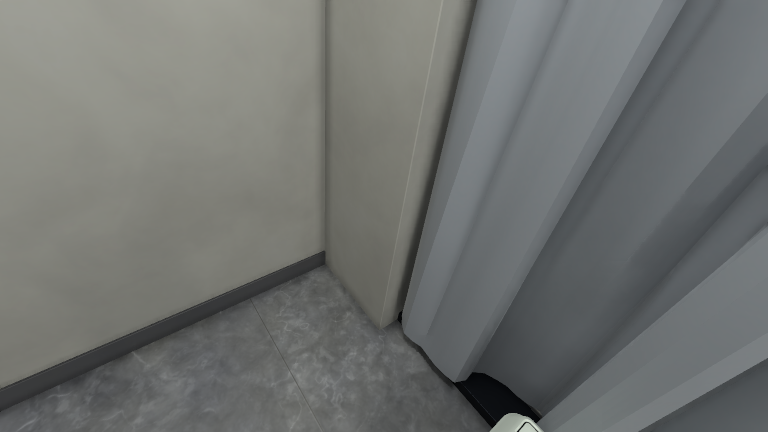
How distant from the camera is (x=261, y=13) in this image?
2.511 feet

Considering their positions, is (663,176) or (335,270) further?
(335,270)

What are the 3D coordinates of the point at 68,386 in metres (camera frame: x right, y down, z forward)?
(-0.927, 0.501, 0.966)

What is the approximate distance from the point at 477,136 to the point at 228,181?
70.0 cm

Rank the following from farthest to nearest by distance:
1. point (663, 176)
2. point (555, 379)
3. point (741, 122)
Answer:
point (555, 379)
point (663, 176)
point (741, 122)

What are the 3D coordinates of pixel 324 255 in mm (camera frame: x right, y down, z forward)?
(-254, 169, 1404)

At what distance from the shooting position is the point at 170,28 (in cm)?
67.9

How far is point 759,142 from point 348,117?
0.794m

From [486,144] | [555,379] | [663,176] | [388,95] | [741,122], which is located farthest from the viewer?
[555,379]

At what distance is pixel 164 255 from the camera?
95.4 cm

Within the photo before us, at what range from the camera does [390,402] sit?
103.4 cm

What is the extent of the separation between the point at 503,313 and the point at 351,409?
55.9 centimetres

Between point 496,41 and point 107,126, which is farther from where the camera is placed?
point 107,126

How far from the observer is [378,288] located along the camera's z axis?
1.118m

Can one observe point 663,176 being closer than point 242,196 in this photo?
Yes

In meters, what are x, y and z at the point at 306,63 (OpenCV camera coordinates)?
(-0.212, -0.416, 0.898)

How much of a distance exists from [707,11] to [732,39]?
50 millimetres

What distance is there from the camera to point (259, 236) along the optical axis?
1.136 meters

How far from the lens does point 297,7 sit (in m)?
0.806

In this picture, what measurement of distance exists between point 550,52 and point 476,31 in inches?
5.64

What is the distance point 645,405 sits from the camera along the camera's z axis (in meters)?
0.528

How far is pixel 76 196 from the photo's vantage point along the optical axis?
0.740 meters

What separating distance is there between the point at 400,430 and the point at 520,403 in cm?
38.7
